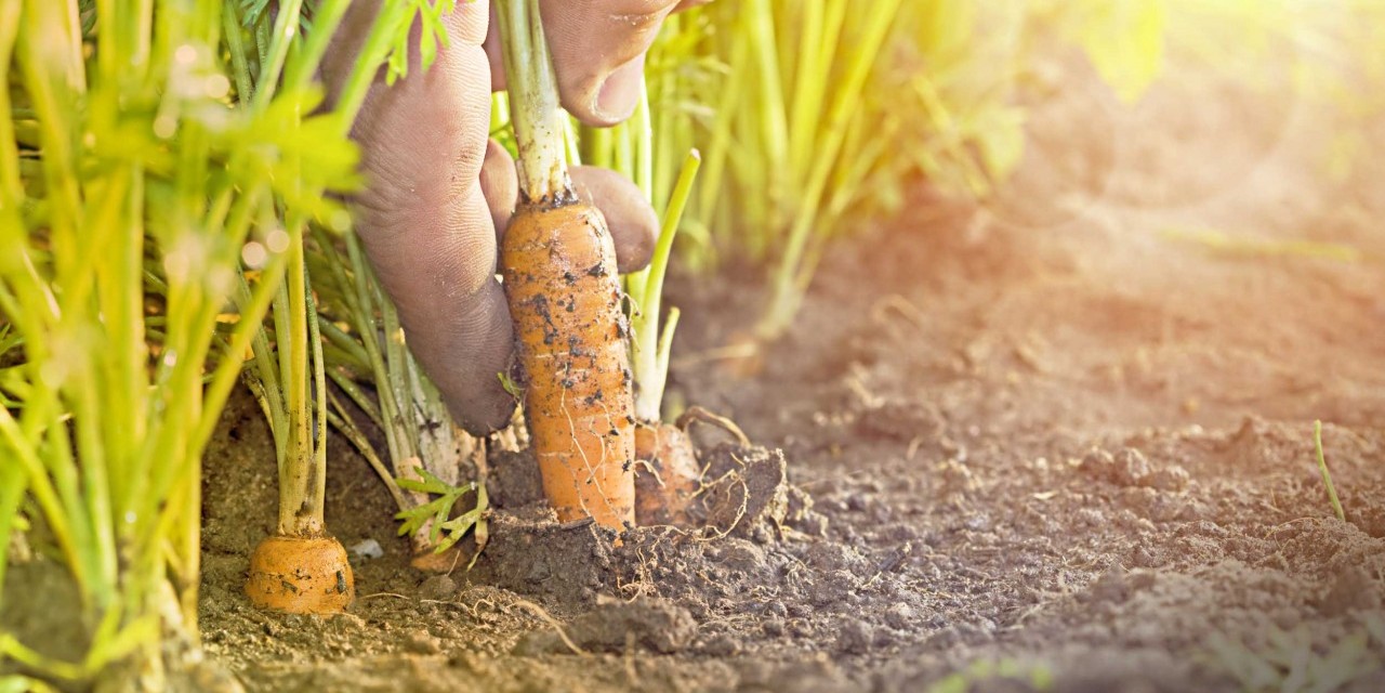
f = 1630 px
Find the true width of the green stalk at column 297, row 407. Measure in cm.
0.5cm.
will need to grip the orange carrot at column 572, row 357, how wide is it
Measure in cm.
2.0cm.
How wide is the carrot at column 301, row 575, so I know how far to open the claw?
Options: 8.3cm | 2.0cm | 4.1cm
2.0cm
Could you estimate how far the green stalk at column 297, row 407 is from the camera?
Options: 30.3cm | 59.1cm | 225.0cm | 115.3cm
30.3cm
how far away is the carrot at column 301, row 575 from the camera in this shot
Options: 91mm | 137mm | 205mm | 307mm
307mm
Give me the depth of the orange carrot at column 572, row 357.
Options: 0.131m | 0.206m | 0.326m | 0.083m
0.326m
